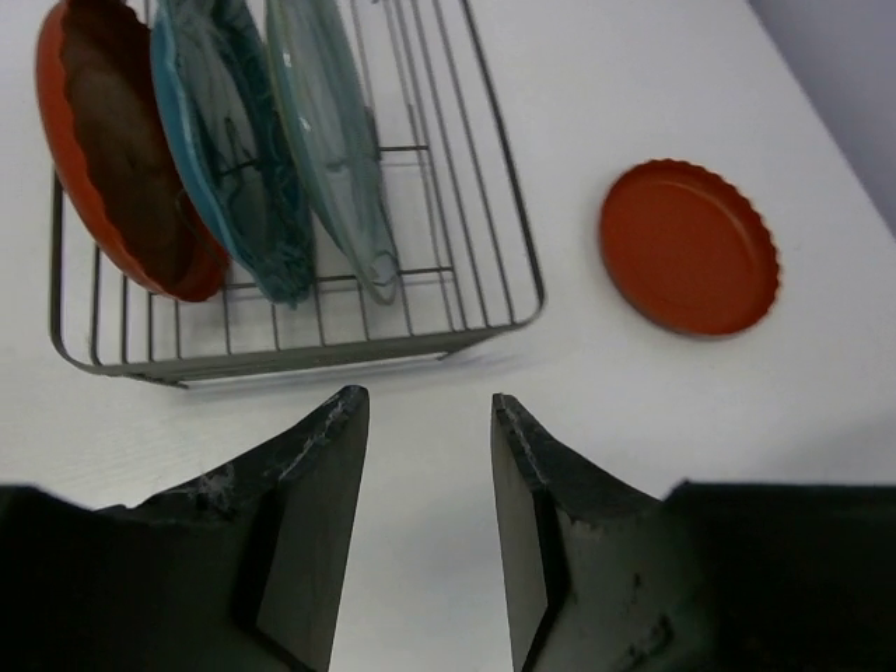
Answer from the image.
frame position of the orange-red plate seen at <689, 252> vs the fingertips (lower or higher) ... higher
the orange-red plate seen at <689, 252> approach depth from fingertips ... 29cm
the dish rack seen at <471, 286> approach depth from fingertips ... 22cm
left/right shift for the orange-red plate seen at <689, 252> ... right by 22cm
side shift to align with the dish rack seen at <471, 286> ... right by 2cm
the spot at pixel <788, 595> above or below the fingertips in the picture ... below
